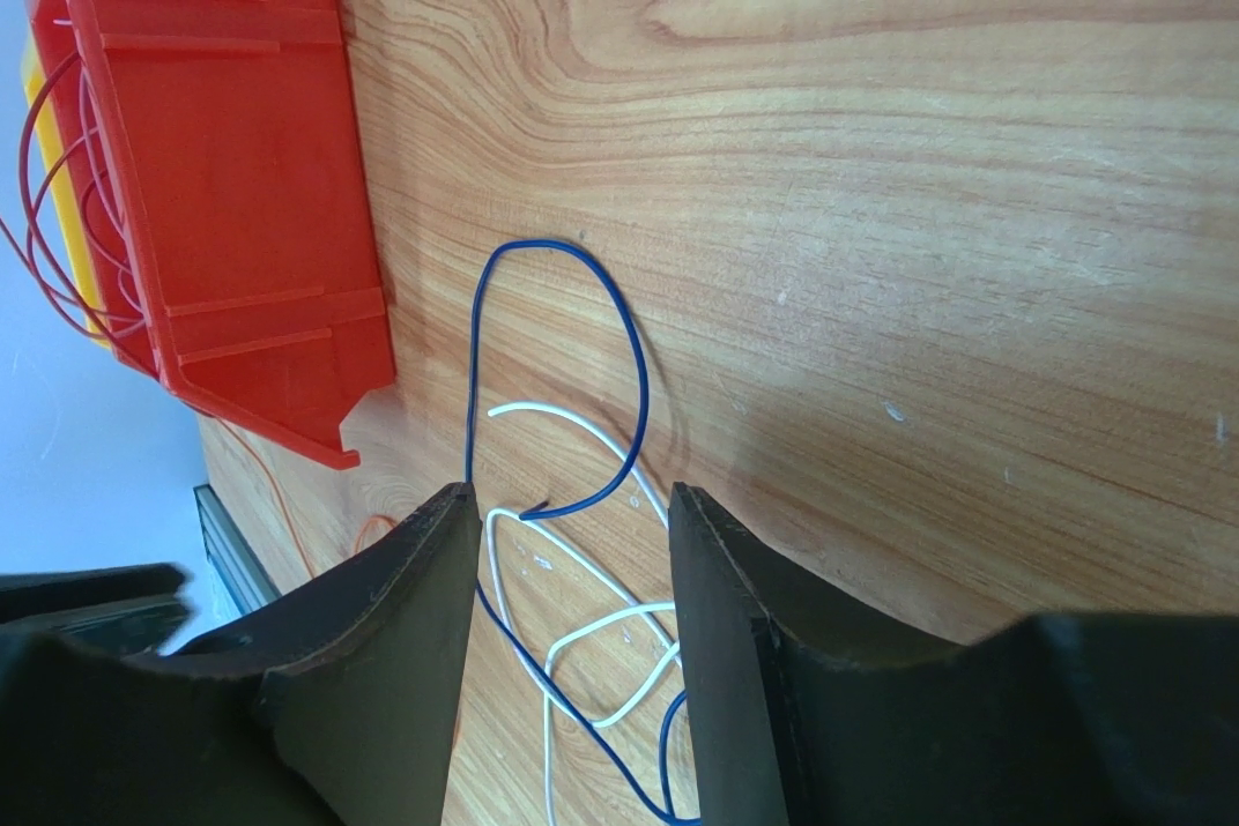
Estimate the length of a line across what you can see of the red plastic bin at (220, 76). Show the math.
Actual size ≈ 7.8 cm
Edge pixels: (125, 243), (368, 206)
Size in the image = √((368 - 125)² + (243 - 206)²) = 246 px
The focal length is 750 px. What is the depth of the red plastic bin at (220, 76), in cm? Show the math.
Distance from the camera = focal length × actual size / size in the image = 750 × 7.8 / 246 = 23.8 cm
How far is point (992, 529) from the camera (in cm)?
11.3
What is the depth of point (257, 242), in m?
0.241
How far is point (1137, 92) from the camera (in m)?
0.087
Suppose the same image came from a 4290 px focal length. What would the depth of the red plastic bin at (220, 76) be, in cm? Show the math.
Distance from the camera = focal length × actual size / size in the image = 4290 × 7.8 / 246 = 136.0 cm
